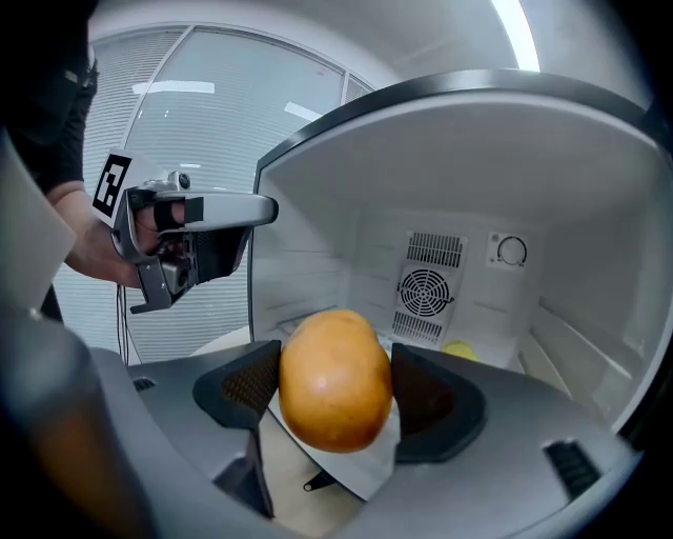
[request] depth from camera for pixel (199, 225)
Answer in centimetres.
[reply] 9.7 cm, roughly.
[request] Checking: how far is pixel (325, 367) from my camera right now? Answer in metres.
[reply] Its depth is about 0.065 m.
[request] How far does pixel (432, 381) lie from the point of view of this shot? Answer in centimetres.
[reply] Estimated at 4.9 cm.
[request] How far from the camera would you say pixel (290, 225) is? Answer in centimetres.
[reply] I'd estimate 23.5 cm.
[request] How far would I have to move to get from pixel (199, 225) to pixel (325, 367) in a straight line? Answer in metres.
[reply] approx 0.129 m
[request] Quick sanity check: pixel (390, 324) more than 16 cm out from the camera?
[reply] Yes
